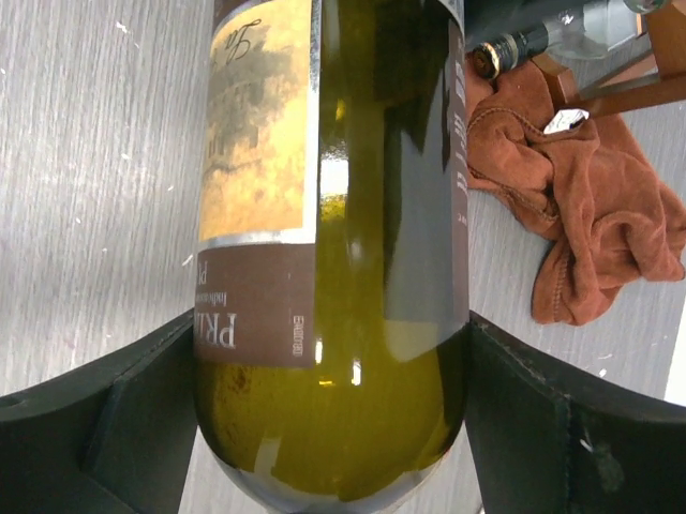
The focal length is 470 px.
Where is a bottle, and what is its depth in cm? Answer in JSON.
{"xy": [330, 323], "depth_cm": 9.8}
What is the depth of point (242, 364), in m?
0.101
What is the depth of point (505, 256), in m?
0.412
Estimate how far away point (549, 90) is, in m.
0.369
